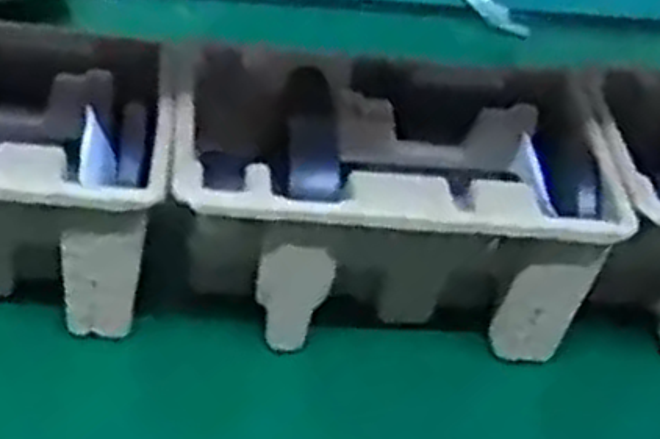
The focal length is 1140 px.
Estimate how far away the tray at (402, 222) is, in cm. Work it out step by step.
Opposite edges: (169, 192), (637, 228)
Actual span ≈ 25.1 cm
Span in pixels = sqrt((637 - 169)^2 + (228 - 192)^2) = 469 px
Depth = focal length * actual span / span in pixels = 1140 * 25.1 / 469 = 61.0 cm
